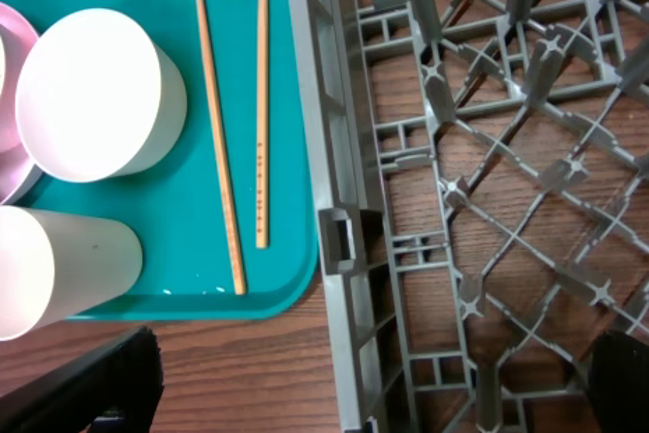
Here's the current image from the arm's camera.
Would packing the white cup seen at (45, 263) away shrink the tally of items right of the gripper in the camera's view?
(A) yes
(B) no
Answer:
B
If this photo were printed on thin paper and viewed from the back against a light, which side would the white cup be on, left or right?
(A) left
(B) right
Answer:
B
